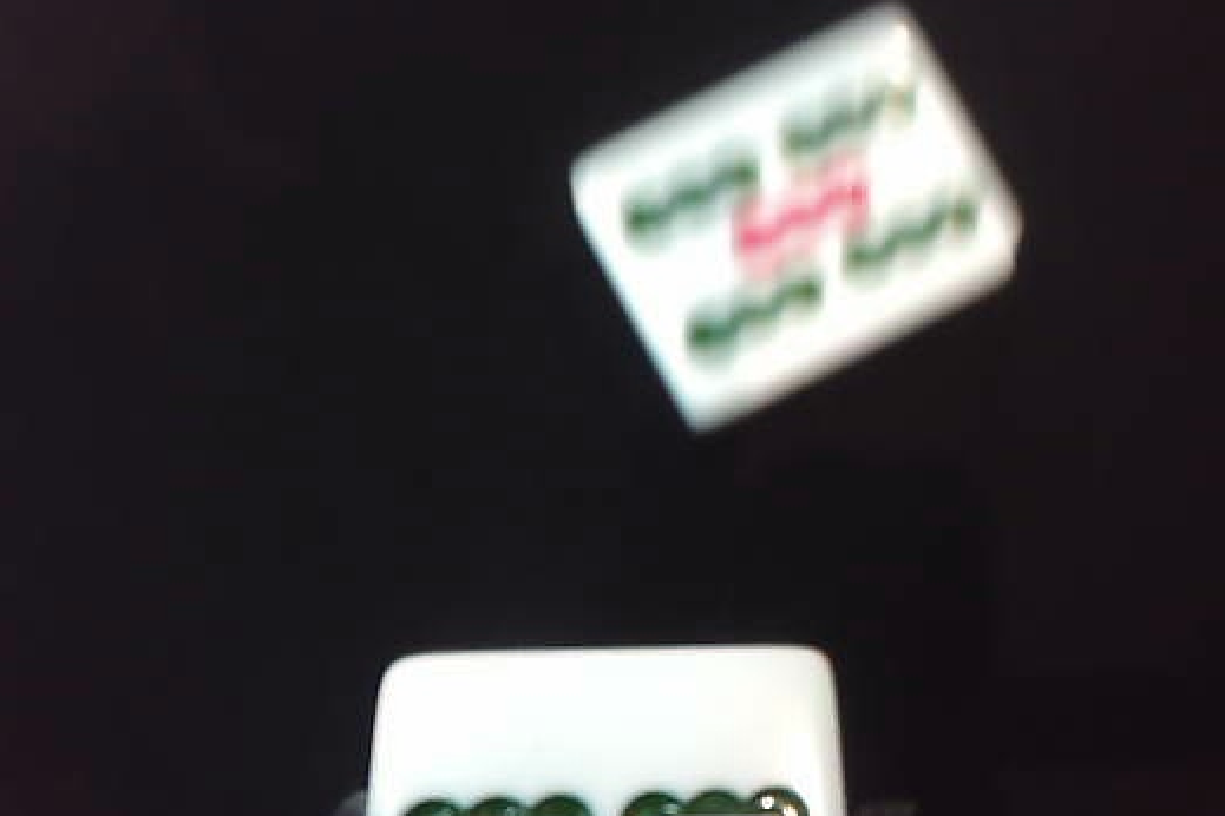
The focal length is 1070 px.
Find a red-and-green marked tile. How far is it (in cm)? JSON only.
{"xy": [796, 218], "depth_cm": 12.6}
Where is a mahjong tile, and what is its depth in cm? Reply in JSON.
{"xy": [603, 810], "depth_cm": 9.5}
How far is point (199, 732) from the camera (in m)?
0.14
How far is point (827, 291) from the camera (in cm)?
12.5
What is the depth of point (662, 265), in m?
0.12
